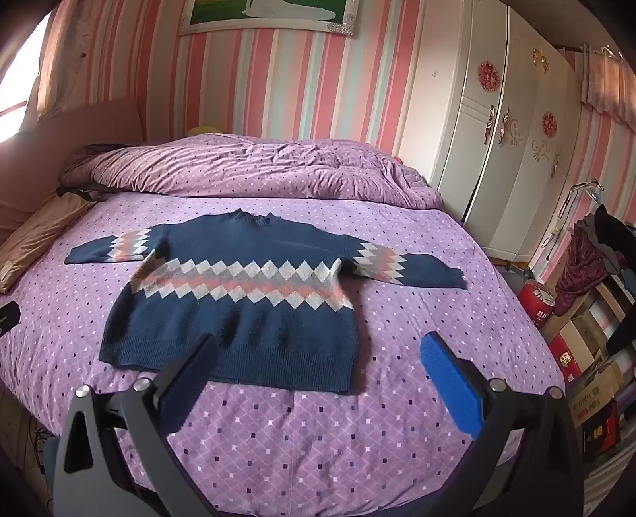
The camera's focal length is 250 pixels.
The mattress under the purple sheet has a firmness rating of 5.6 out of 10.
What's the depth to the sweater seen at (238, 313)? Use a full sentence.
The estimated depth of the sweater seen at (238, 313) from the camera is 477 mm.
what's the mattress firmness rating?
The mattress is rated 5.6 out of 10 for firmness.
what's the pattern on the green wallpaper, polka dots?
No, it's multicolored vertical stripes, mostly pink.
Is the separation between the point at (355, 353) and the camera under 1000 mm?
Yes
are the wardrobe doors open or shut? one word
Shut
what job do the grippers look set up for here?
Looks like folding the sweater laid out on the bed.
Along the viewing direction, how far away is the wardrobe seen at (497, 131)? Use a full sentence.
The z-distance from the camera to the wardrobe seen at (497, 131) is 1119 mm.
